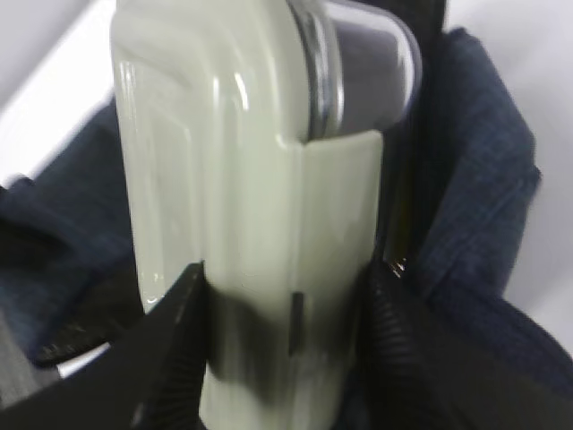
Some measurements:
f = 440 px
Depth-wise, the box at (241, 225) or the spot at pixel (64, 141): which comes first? the box at (241, 225)
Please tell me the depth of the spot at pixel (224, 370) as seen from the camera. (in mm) ~110 mm
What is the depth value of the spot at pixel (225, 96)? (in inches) ~3.5 in
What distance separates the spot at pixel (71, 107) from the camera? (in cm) ~49.3 cm
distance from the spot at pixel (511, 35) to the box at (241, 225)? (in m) ~0.257 m
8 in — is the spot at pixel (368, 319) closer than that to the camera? yes
